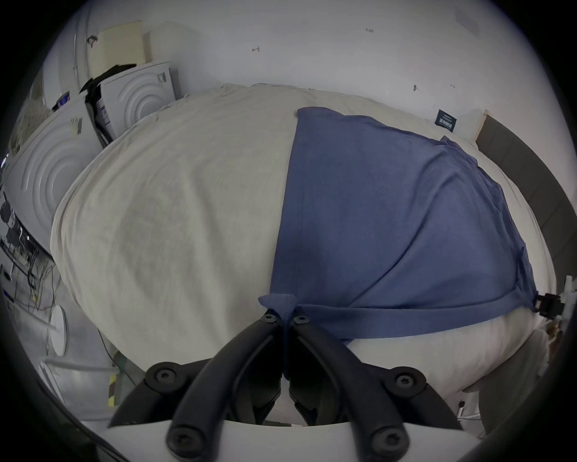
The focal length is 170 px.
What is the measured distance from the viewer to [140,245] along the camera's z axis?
13.7cm

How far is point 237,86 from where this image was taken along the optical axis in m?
0.71

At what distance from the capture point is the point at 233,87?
694 mm

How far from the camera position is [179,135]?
29.3cm

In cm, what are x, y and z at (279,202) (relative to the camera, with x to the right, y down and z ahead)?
(-1.0, -3.1, 17.7)

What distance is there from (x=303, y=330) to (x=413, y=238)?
16.1cm

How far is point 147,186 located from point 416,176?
42.1 cm

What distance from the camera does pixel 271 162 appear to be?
0.719 ft

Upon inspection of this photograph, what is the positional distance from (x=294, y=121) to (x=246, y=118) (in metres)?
0.11

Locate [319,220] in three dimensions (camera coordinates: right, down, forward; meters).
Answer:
(0.030, -0.011, 0.167)

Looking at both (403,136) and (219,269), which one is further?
(403,136)

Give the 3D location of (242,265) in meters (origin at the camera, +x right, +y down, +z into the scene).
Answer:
(-0.039, 0.028, 0.136)

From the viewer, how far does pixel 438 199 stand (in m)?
0.19

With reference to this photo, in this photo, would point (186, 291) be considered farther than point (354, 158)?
No

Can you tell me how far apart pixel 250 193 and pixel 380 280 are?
15.8 cm

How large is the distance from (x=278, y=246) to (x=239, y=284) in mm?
46

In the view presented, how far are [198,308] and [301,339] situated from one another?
0.09m

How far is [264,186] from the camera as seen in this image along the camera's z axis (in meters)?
0.19

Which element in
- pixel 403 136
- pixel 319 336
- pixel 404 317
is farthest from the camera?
pixel 403 136

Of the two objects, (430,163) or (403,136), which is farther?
(403,136)

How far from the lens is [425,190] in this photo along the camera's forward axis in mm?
205

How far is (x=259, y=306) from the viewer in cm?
11.8

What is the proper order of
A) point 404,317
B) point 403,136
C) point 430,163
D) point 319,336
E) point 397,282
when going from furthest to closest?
point 403,136 > point 430,163 > point 397,282 > point 404,317 > point 319,336
